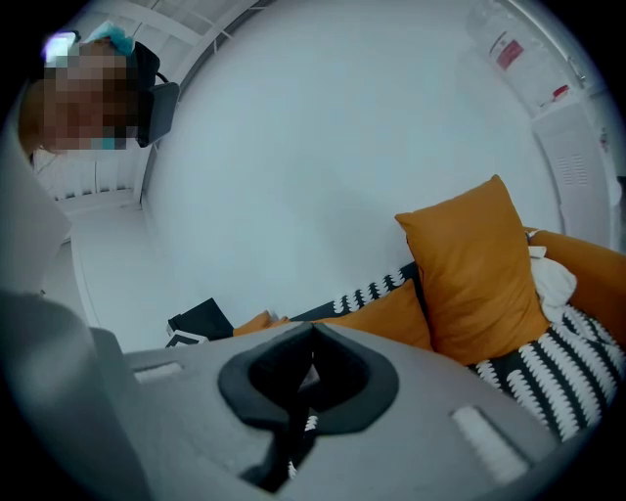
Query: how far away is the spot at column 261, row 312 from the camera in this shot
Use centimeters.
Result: 94.3 cm.
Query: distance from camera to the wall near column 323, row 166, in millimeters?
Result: 568 mm.
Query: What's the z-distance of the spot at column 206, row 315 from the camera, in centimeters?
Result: 105.6 cm.
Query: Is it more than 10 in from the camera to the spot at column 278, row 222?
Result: Yes.
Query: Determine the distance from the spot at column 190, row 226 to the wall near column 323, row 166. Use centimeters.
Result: 118.6 cm.
